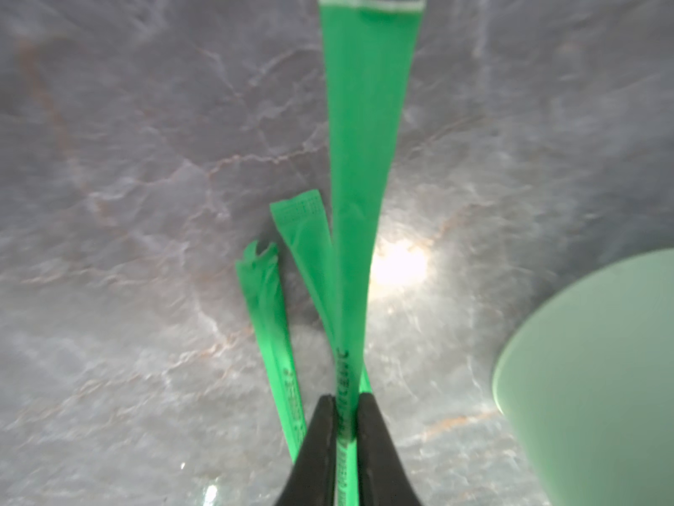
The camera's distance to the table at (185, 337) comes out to 108 mm.
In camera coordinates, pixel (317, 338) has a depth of 111 mm.
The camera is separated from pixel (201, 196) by 81 mm.
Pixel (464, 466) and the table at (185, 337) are 174 mm apart.
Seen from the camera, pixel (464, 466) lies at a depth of 172 mm.
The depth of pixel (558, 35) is 66 mm.
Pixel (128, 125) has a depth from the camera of 71 mm.
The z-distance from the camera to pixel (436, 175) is 81 mm.
